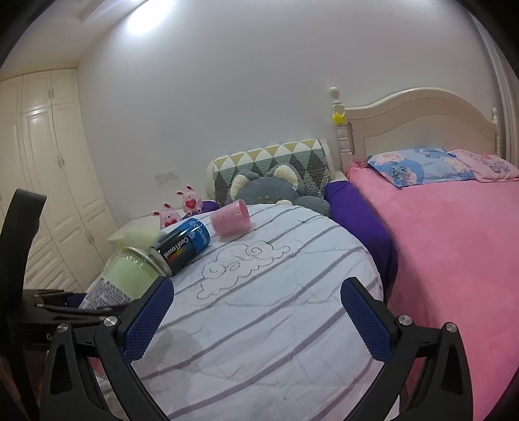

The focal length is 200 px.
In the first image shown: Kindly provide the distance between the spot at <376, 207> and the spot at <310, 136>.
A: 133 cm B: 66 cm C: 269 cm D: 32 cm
B
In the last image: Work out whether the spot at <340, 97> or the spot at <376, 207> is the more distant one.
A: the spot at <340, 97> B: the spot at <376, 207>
A
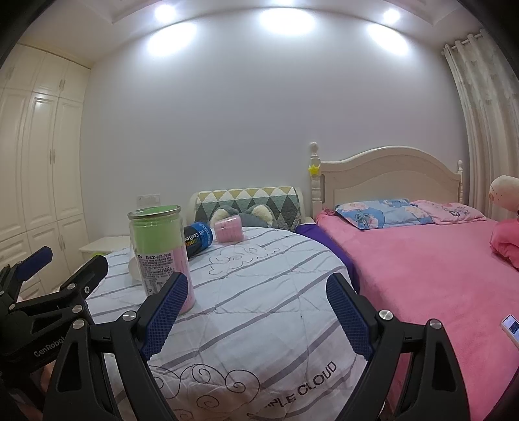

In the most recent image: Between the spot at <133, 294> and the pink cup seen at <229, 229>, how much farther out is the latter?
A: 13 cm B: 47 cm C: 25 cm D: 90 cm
C
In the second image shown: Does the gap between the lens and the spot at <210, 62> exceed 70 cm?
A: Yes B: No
A
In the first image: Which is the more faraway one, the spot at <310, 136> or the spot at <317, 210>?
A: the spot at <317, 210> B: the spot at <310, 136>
B
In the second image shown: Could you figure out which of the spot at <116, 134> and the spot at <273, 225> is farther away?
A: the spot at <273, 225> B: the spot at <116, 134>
B
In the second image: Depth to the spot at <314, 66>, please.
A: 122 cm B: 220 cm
A
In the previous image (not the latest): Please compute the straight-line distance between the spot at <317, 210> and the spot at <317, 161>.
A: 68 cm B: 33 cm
B
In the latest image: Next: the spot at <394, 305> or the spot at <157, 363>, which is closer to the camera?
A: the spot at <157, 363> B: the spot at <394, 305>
A
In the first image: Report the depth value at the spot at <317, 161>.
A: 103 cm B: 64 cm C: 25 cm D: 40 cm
A
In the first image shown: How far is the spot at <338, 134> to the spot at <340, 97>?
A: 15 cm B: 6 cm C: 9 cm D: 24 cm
D
